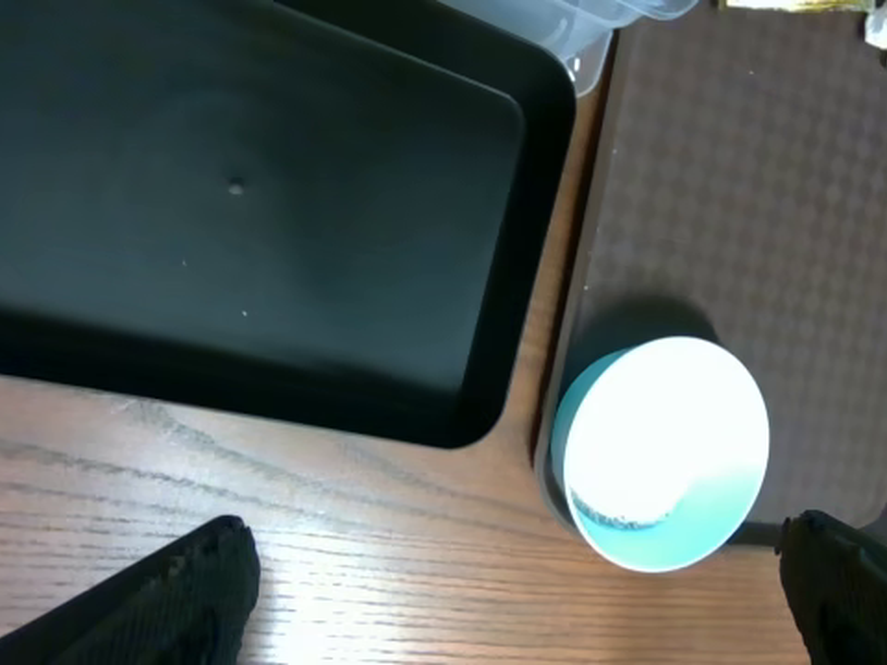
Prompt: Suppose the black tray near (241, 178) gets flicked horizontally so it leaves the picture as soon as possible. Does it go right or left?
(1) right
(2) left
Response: (2)

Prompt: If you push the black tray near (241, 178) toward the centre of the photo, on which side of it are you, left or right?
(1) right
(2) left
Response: (2)

